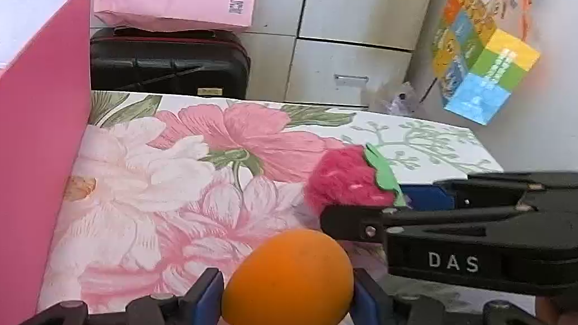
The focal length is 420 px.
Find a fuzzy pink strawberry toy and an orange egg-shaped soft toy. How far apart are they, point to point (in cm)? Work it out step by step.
Fuzzy pink strawberry toy: at (346, 176), depth ≈ 21.6 cm
Orange egg-shaped soft toy: at (287, 284), depth ≈ 12.7 cm
Offset in the image plane ≈ 4.7 cm
Depth offset = 21.6 − 12.7 = 8.9 cm
Straight-line distance = √(offset in the image plane² + depth offset²) = √(4.7² + 8.9²) = 10.1 cm
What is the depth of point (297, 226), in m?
0.249
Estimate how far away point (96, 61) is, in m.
0.693
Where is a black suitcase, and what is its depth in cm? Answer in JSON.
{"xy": [169, 62], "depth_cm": 72.4}
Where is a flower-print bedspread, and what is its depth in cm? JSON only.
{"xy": [177, 182], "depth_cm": 25.9}
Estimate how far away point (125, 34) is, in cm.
76.7
